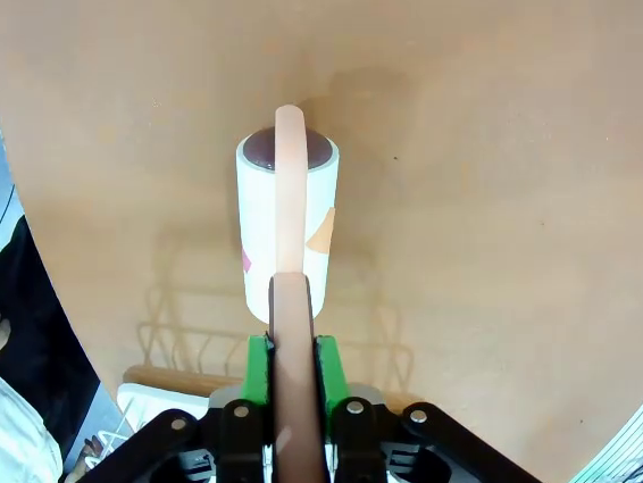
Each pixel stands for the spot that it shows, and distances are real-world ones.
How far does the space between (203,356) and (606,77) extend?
363mm

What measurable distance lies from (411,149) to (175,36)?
0.141m

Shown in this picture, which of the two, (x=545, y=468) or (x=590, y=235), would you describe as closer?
(x=590, y=235)

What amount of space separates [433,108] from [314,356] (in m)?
0.141

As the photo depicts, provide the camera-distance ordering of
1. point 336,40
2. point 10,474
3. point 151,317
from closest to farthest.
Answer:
point 336,40 < point 151,317 < point 10,474

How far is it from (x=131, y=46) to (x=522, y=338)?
33.5 cm

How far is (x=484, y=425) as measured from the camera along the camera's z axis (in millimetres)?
370

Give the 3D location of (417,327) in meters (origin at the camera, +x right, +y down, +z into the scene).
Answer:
(0.071, 0.064, 0.293)

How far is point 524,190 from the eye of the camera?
0.219 metres

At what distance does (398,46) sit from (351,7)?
0.030 meters

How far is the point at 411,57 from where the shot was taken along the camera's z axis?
18.6 centimetres

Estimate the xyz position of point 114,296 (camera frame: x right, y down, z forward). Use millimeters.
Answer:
(-173, 46, 311)

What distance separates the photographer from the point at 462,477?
83 mm

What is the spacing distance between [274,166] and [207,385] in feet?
0.929

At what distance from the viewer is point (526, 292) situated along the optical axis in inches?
10.37

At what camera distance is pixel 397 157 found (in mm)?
218

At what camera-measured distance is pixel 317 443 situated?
10.1cm

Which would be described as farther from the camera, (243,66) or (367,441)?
(243,66)

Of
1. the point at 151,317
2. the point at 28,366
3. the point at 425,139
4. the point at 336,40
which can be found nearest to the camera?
the point at 336,40

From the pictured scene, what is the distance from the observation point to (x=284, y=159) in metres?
0.152

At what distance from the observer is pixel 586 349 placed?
0.958 ft

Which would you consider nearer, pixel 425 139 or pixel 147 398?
pixel 425 139

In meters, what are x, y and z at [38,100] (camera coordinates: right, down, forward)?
(-0.187, -0.093, 0.214)
